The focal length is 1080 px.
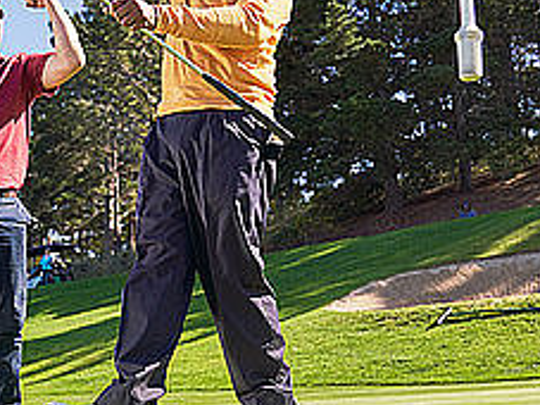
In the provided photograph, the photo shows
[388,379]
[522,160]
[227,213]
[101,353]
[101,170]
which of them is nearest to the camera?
[227,213]

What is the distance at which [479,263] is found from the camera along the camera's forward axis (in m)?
19.1

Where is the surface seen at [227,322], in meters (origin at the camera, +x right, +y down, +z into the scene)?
(-0.15, 0.40, 3.64)

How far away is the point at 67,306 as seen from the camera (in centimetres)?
2397

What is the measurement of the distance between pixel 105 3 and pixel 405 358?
10937mm

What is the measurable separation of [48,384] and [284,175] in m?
20.2

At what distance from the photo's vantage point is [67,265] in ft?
128

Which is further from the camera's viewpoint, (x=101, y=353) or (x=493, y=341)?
(x=101, y=353)

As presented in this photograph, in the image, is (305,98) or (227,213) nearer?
(227,213)

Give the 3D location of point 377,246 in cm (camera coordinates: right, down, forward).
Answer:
(224, 92, 2307)

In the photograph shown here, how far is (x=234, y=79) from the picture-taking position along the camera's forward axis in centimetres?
371

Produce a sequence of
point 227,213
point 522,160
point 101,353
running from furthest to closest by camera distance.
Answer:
point 522,160 → point 101,353 → point 227,213

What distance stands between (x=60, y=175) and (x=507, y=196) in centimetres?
2095

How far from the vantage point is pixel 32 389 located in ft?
49.1

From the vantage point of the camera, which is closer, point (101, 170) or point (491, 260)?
point (491, 260)

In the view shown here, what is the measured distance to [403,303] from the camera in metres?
18.5

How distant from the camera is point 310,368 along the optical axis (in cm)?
1436

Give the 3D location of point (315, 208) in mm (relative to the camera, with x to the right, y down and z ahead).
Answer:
(1461, 189, 35795)

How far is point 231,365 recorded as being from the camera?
370cm

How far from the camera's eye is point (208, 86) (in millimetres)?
3668

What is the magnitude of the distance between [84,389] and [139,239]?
1155 cm

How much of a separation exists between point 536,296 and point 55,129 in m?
30.1

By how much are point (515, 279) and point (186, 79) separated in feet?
50.4
